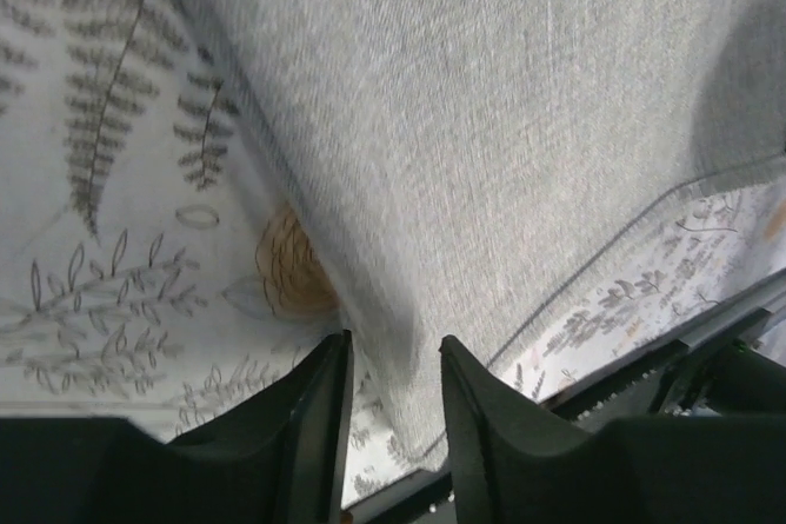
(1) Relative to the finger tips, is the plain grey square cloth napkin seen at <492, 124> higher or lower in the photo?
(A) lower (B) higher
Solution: B
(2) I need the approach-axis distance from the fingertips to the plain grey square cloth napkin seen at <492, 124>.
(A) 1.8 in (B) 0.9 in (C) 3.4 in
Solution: A
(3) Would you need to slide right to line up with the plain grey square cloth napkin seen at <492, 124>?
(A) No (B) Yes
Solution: B
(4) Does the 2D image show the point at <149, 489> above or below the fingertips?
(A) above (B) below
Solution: B
